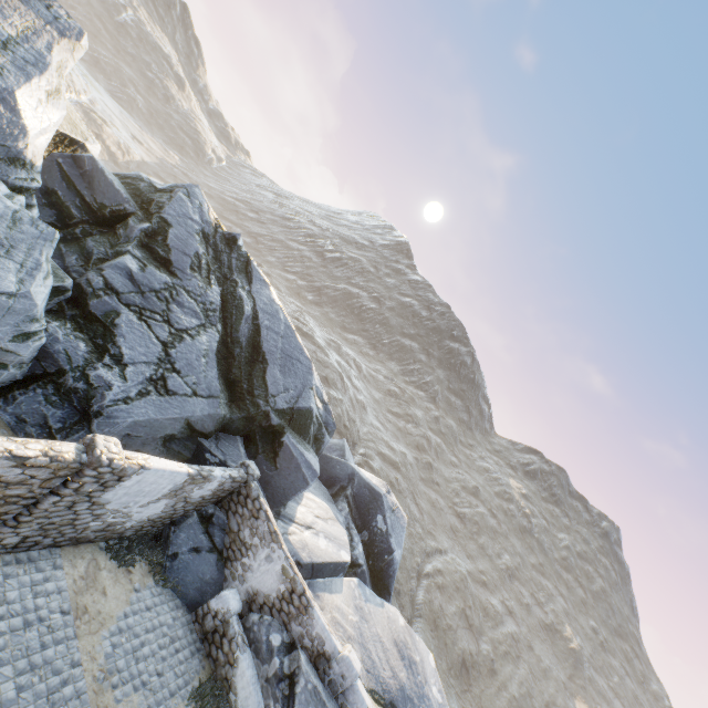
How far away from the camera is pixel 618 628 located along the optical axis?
2872 inches

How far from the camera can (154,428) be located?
1073cm

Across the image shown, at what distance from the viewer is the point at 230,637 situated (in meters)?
10.1

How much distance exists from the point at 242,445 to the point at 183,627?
601 cm

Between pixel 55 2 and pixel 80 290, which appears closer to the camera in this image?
pixel 80 290

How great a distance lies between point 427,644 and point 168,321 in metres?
31.9

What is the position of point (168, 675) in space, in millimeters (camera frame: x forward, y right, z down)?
(8734, -4572, 7929)

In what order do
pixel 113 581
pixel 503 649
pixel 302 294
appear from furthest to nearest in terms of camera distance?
pixel 302 294
pixel 503 649
pixel 113 581

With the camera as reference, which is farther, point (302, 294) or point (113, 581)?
point (302, 294)

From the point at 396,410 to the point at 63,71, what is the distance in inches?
2260

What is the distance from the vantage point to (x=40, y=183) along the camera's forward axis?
11.0 metres

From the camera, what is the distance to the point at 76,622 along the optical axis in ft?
25.2

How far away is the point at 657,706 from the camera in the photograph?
64.7 meters

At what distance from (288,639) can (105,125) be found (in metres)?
81.0

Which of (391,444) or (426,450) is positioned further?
(426,450)

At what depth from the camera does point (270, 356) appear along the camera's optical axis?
623 inches

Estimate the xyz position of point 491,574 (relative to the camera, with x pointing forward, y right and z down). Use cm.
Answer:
(4822, 1876, 3006)

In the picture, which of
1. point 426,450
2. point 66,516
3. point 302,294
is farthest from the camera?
point 302,294

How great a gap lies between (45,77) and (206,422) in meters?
12.0

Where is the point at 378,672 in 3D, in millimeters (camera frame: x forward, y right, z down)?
(13148, 924, 11813)

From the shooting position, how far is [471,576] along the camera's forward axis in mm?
43531

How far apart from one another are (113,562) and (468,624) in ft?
126

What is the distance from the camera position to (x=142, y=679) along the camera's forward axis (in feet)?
26.7
